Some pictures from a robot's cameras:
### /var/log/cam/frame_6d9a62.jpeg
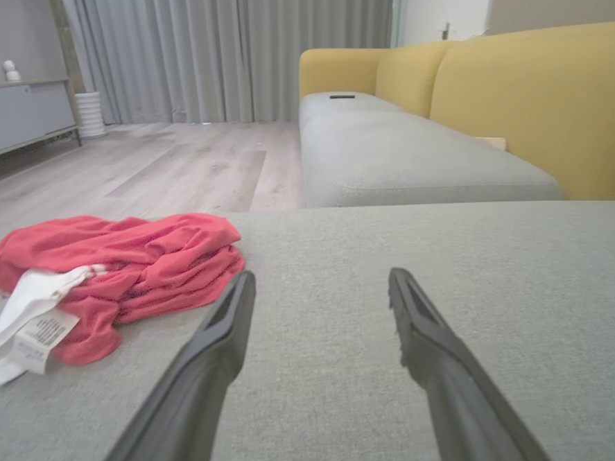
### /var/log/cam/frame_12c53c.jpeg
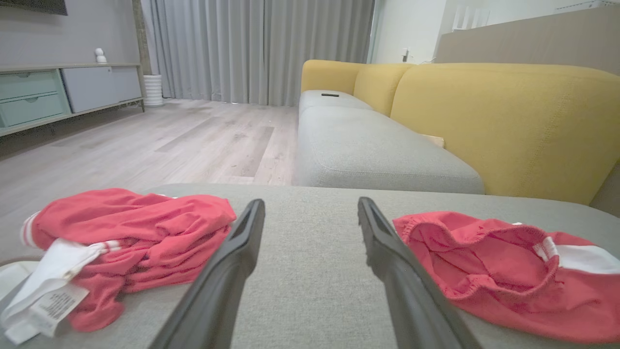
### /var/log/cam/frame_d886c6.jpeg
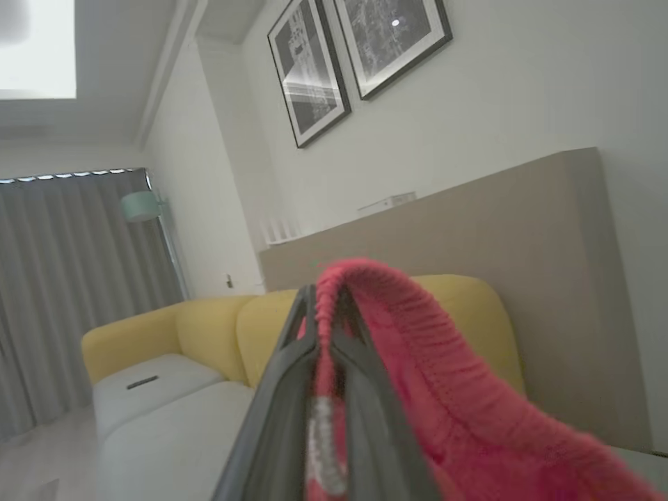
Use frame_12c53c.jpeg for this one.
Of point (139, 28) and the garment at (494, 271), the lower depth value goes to the garment at (494, 271).
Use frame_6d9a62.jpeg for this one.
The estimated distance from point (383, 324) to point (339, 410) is 8.4 cm.
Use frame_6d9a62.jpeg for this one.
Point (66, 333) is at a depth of 25.0 cm.
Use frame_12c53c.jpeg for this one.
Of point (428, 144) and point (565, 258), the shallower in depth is point (565, 258).
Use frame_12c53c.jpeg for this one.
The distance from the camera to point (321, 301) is 23.9 cm.
